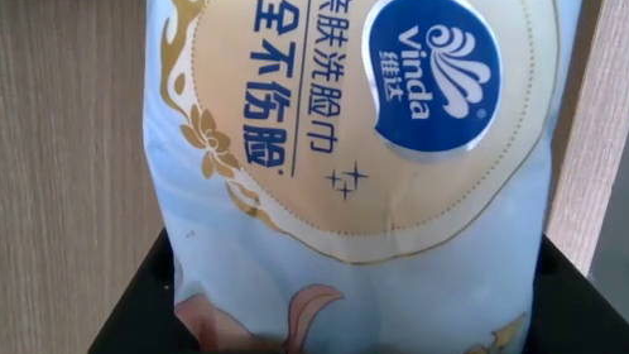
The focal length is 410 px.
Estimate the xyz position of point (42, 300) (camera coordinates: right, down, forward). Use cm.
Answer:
(-15.0, 6.8, 22.1)

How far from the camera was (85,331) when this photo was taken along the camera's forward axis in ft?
0.825

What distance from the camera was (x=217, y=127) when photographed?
0.212 ft

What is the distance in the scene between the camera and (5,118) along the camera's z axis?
0.185 meters

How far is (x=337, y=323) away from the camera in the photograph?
0.069m

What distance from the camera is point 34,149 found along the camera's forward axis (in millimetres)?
200

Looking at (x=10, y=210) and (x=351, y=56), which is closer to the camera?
(x=351, y=56)

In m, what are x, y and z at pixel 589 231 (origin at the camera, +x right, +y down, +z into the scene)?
(0.147, 0.029, 0.227)

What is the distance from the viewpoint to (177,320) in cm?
7.8

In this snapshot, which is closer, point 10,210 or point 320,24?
point 320,24

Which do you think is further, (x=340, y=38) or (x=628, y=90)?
(x=628, y=90)

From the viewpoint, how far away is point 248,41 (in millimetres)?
61

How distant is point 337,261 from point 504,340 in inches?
1.27

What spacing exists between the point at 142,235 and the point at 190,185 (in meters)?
0.232

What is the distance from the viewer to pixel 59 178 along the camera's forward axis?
0.215 m

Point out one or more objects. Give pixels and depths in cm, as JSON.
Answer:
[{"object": "tissue pack", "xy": [363, 137], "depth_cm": 6.4}]

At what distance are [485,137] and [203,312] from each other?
56 millimetres

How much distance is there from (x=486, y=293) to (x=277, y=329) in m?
0.036
